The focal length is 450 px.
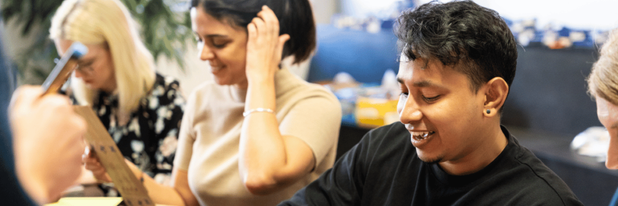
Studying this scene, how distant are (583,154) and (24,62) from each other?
10.7 ft

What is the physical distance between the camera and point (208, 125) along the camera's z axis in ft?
4.97

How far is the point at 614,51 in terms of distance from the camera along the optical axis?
0.91 metres

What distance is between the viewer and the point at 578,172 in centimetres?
203

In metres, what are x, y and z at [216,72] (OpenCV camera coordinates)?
(-0.29, -0.10, 1.41)

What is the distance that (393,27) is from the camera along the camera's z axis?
106cm

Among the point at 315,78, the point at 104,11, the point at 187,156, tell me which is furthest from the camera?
the point at 315,78

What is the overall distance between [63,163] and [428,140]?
680 mm

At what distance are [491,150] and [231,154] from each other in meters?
0.78

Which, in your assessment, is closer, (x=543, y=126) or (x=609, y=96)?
(x=609, y=96)

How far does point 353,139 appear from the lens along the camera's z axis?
2.85m

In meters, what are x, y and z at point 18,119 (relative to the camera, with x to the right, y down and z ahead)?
(-0.38, 0.02, 0.60)

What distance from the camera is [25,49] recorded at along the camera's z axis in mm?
2970

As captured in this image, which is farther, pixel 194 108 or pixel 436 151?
pixel 194 108

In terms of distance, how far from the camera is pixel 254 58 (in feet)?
4.42

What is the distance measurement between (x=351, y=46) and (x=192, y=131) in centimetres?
265

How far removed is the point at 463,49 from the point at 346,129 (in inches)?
79.3

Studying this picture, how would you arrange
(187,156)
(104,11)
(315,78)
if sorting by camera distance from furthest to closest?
(315,78) > (104,11) > (187,156)

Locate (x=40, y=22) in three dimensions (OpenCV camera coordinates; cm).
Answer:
(-168, -50, 282)

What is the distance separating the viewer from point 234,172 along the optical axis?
1.37 meters

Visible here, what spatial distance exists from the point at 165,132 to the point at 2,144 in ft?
4.40

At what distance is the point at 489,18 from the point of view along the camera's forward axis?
2.98 feet

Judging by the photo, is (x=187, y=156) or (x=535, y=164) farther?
(x=187, y=156)
